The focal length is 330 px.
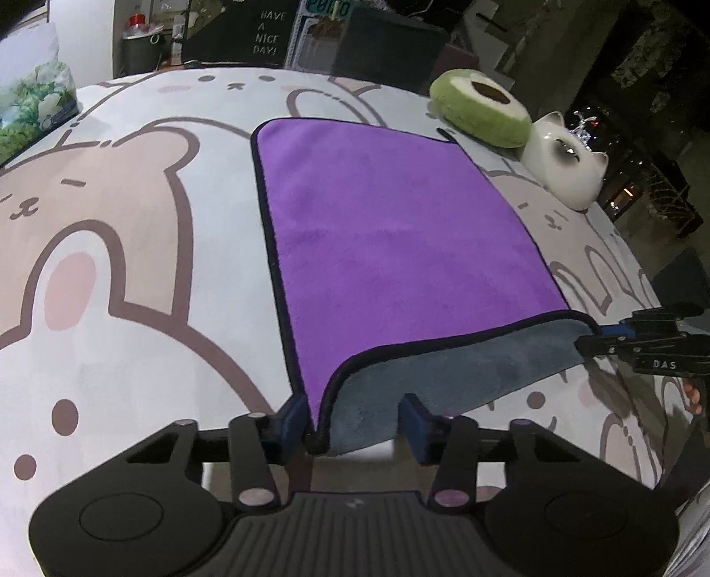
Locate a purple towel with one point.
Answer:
(377, 231)

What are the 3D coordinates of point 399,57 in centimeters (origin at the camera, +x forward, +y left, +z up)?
(87.2, -15.9, 92.9)

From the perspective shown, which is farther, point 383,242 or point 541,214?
point 541,214

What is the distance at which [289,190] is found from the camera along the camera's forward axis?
246mm

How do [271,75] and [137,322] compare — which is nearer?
[137,322]

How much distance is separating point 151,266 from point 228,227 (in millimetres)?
62

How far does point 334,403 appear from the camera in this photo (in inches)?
6.23

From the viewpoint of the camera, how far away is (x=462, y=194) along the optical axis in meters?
0.33

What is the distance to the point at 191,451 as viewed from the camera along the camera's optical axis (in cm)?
7.7

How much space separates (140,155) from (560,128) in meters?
0.59

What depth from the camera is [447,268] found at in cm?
25.6

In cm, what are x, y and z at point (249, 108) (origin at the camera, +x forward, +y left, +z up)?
(31.0, 12.1, 25.0)

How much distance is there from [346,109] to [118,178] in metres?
0.29

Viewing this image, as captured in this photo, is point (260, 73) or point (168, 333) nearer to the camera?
point (168, 333)

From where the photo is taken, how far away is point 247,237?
0.718ft

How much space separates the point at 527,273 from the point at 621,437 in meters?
0.20

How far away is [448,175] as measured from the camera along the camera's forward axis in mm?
338

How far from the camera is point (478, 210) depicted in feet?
1.05
